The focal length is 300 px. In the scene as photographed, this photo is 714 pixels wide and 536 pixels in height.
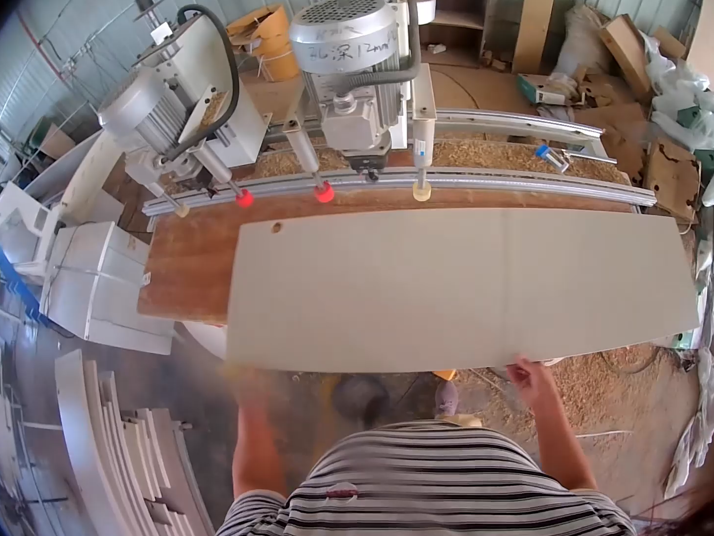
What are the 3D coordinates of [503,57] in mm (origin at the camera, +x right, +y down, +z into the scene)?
(1265, -1949, 2017)

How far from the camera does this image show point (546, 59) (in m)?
1.582

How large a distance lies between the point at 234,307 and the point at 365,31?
0.628 metres

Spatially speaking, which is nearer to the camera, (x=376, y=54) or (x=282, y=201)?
(x=376, y=54)

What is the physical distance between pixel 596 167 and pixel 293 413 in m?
1.573

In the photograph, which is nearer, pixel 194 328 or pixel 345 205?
pixel 345 205

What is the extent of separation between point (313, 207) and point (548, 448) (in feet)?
2.506

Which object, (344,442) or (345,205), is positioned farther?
(345,205)

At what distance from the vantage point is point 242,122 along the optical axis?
0.740 meters

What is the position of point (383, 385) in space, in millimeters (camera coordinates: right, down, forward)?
(119, 560, 1361)

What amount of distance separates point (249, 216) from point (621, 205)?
1100 mm

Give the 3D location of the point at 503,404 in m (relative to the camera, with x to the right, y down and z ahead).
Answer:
(0.657, 0.624, 1.159)

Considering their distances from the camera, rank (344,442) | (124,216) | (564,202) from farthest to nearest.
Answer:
(124,216), (564,202), (344,442)

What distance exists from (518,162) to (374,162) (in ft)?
1.365

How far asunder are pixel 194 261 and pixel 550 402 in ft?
3.123

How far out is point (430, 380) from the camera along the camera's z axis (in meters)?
1.263

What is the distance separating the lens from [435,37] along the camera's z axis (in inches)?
74.78

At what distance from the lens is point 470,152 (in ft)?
2.374

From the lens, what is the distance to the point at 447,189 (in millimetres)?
716

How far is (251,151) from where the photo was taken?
2.618 feet

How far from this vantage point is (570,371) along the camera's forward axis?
1131 millimetres

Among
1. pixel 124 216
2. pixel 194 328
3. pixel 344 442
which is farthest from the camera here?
pixel 124 216

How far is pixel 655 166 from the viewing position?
3.237ft
